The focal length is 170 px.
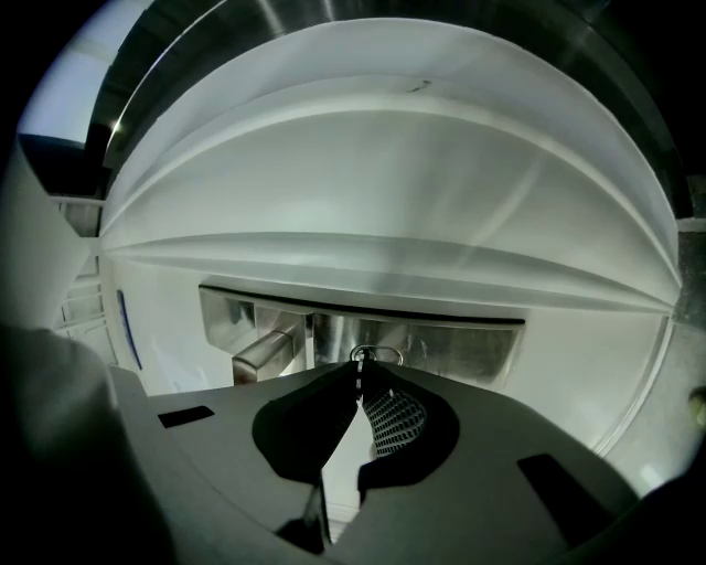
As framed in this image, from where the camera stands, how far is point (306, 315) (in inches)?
4.73

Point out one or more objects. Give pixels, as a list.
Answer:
- key (376, 356)

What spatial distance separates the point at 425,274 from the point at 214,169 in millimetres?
154

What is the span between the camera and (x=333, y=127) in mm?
66

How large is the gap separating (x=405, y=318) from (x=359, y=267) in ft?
0.17

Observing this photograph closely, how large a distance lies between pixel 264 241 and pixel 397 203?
0.267 ft

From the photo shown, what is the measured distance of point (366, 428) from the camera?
14.1cm

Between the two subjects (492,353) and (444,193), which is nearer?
(444,193)

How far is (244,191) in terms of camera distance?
0.09m

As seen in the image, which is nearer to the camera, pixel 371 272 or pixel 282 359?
pixel 371 272

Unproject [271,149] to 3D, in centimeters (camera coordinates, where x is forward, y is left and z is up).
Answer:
(7.4, 4.7, 7.4)

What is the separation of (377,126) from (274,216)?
2.90 inches

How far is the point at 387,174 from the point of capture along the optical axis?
71 millimetres

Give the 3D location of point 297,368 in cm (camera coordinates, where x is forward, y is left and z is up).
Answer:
(13.1, 5.0, -7.7)

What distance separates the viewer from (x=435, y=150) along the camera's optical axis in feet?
0.20

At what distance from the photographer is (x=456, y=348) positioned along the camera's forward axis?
10.6 centimetres

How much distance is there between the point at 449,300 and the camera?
0.09 meters

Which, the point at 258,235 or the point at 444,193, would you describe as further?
the point at 258,235
